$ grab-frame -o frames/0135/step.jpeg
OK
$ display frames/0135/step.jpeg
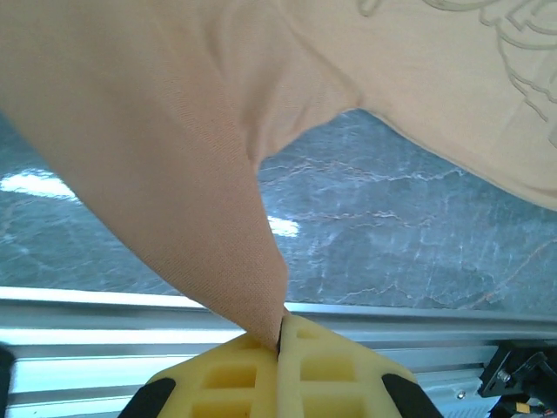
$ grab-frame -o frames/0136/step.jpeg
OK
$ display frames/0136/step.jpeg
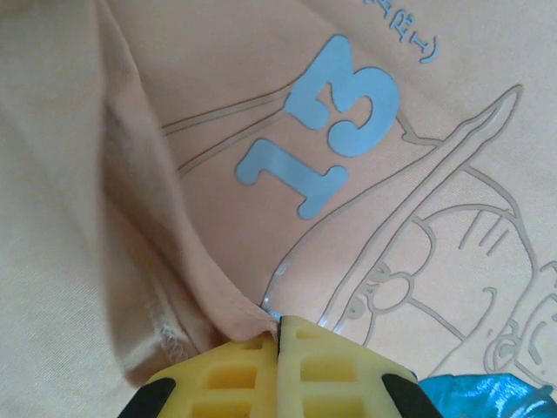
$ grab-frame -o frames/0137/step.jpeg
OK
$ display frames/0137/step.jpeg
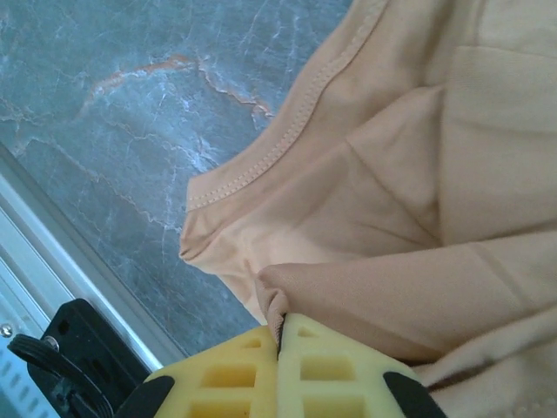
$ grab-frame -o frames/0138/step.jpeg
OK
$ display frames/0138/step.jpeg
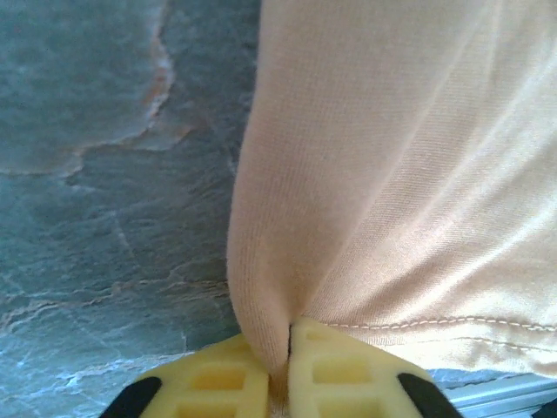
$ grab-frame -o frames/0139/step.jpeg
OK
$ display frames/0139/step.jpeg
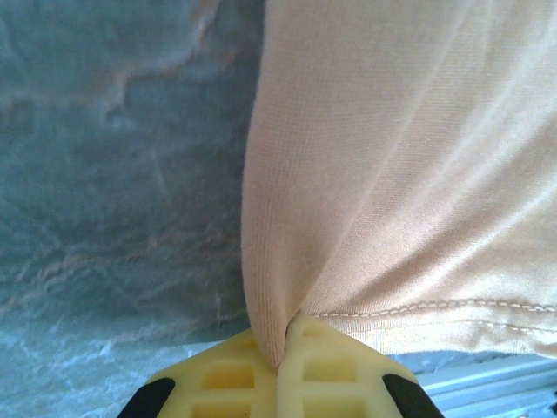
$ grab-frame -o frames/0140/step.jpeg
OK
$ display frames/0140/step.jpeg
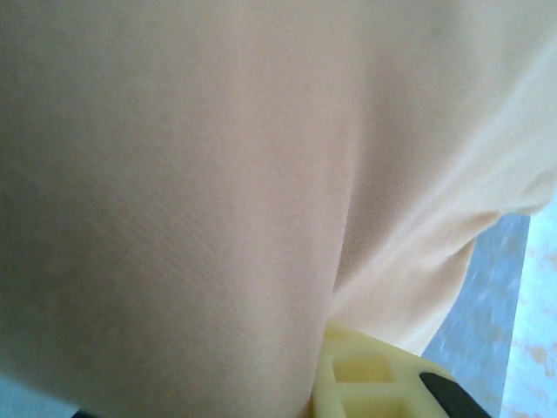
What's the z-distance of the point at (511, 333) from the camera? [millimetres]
Looks like 379 millimetres.
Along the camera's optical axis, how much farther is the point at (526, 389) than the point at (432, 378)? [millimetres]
It's 358 millimetres deeper.
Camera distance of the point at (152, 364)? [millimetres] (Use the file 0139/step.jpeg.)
Depth: 97 millimetres.
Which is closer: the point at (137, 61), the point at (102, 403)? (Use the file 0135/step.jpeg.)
Should be the point at (137, 61).
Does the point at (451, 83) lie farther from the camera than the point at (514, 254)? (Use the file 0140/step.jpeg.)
No
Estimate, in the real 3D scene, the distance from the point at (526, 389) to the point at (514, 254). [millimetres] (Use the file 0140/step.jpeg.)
240 millimetres
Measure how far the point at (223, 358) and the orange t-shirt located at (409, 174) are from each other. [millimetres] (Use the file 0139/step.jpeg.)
approx 55 millimetres
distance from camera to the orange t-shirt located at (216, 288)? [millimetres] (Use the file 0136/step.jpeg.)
87 millimetres from the camera.
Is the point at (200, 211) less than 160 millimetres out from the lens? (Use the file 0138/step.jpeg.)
Yes
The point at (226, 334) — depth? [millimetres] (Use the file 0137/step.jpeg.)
Roughly 168 millimetres.
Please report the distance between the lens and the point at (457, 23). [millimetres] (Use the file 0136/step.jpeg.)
The camera is 89 millimetres from the point at (457, 23).
